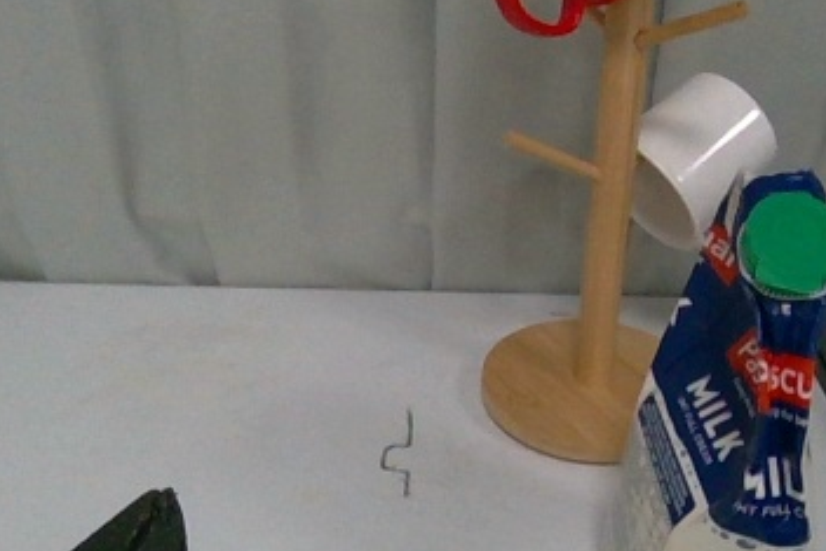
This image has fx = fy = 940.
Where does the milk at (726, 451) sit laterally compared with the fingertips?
That's 8.2 cm right.
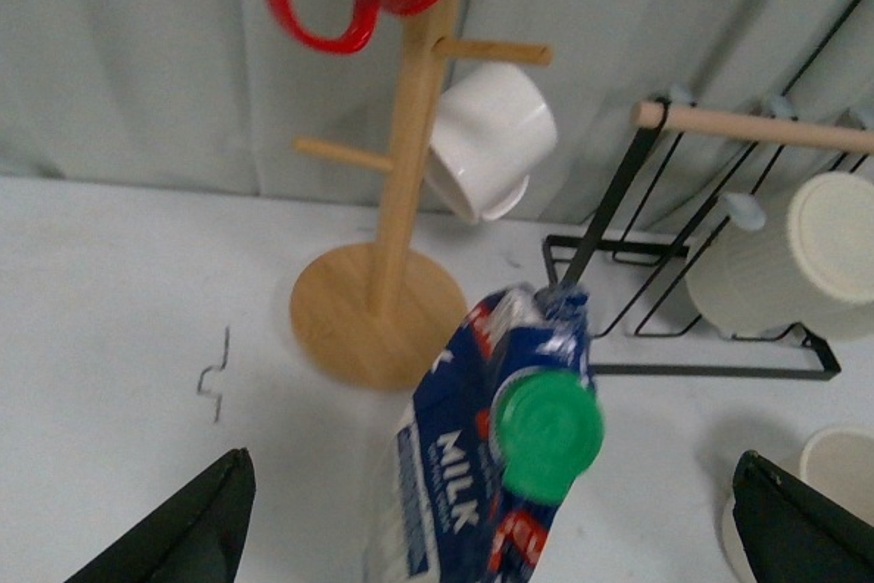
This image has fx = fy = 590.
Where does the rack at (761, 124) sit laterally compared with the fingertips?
That's 18.2 cm right.
